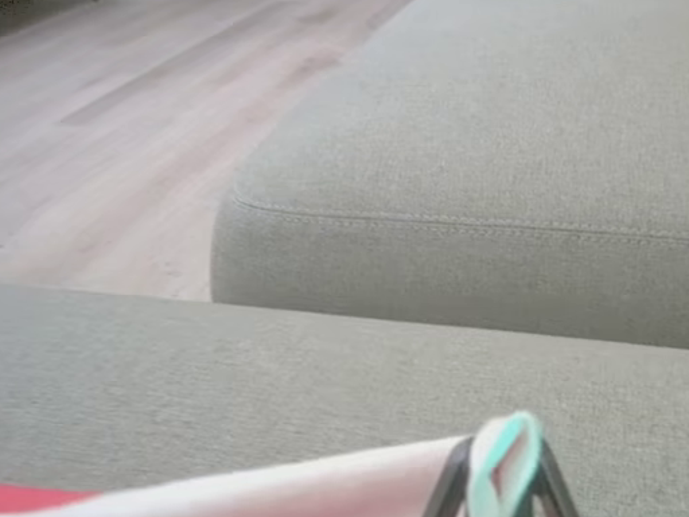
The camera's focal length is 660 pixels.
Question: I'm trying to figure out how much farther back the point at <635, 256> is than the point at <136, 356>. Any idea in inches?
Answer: 4.4 in

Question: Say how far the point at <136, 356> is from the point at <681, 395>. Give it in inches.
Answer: 9.2 in

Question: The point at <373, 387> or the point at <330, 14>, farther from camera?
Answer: the point at <330, 14>

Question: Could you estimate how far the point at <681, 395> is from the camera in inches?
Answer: 9.5 in

